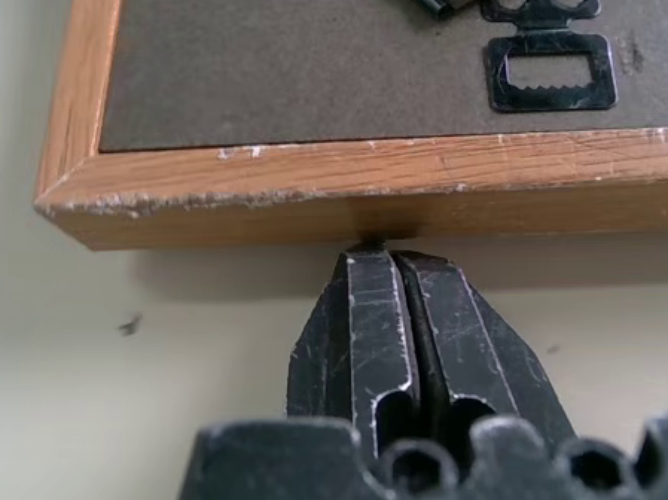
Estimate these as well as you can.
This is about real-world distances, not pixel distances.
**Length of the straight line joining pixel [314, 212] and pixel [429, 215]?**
The distance is about 0.019 meters.

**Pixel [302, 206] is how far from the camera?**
I'd say 0.094 meters.

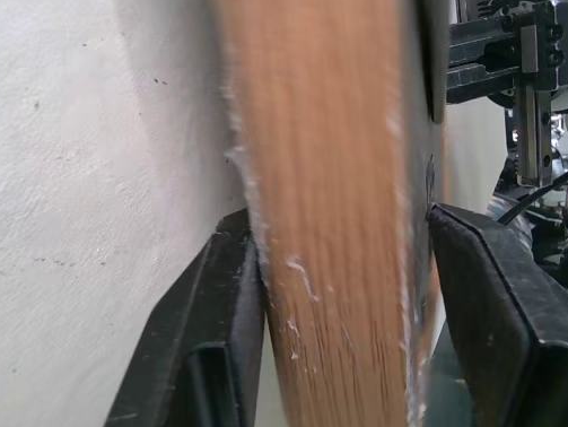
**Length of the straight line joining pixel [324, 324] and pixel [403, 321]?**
The distance is about 0.014 meters.

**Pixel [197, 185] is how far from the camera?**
I'd say 0.113 meters.

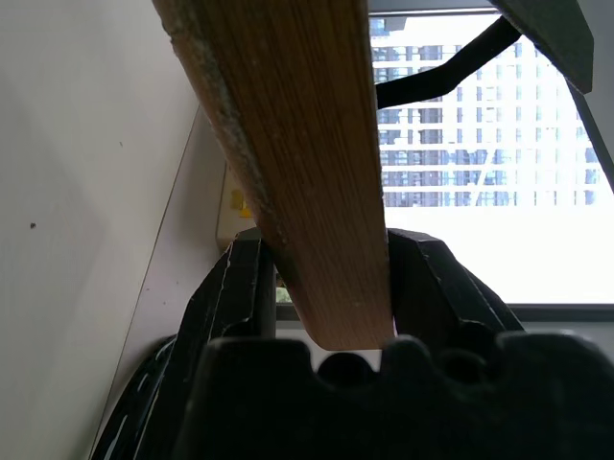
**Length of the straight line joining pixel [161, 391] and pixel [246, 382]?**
The distance is about 0.021 meters.

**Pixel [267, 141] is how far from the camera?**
I'd say 0.064 meters.

